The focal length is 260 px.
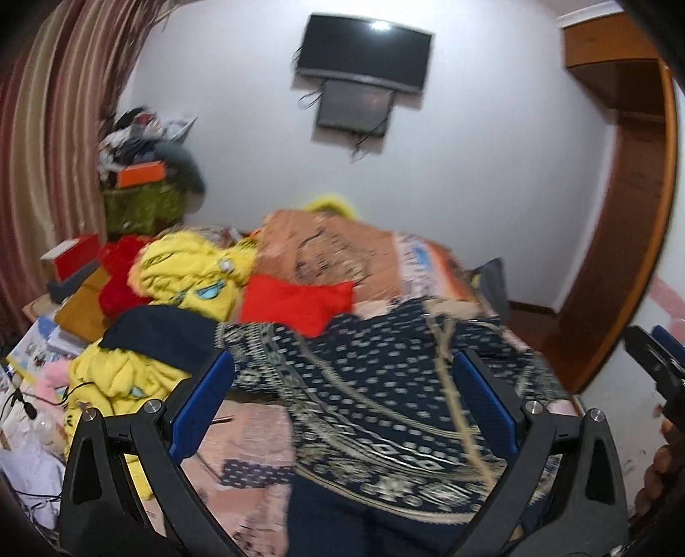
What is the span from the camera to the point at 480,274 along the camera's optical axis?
159.8 cm

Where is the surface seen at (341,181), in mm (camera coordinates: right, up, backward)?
(-7, 566, -1491)

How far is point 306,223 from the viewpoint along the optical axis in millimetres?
776

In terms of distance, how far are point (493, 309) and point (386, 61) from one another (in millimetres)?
1642

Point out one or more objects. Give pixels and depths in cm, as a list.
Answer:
- yellow garment (193, 274): 48.8 cm
- red cloth (296, 304): 54.3 cm
- bed (253, 433): 29.4 cm

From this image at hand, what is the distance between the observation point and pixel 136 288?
43.7cm

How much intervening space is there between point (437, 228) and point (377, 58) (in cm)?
112.1

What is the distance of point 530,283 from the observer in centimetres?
176.0

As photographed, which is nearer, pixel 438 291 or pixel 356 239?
pixel 438 291

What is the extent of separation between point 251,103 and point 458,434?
1.740m

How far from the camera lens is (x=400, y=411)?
314 millimetres

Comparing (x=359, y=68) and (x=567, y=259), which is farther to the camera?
(x=567, y=259)

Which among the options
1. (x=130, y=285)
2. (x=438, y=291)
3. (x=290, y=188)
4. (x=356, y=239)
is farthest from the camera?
(x=290, y=188)

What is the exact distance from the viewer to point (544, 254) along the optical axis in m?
1.635

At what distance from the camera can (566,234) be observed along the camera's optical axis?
1.539m

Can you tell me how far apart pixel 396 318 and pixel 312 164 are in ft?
4.053

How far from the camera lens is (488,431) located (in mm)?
73

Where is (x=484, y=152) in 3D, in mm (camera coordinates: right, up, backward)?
(888, 779, -1346)
